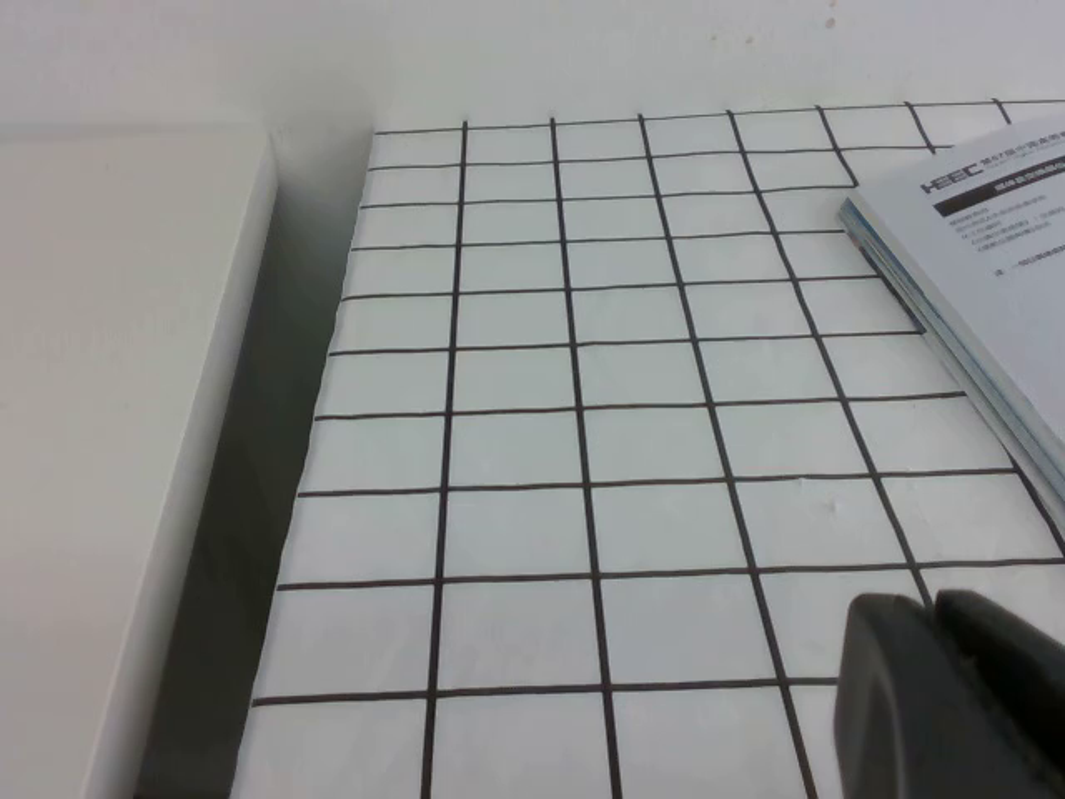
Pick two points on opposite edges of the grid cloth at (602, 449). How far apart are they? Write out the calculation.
Physical size: about 25.0 cm
Endpoints: (310, 449), (1004, 449)
Size in pixels = 1004 - 310 = 694 px
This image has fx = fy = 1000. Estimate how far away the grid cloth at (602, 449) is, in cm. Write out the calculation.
Distance from the camera = focal length * physical size / size in pixels = 1000 * 25.0 / 694 = 36.0 cm
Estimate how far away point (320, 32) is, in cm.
55.9
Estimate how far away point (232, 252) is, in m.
0.49
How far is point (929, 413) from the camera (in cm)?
37.7
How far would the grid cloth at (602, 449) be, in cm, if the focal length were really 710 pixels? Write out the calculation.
Distance from the camera = focal length * physical size / size in pixels = 710 * 25.0 / 694 = 25.6 cm
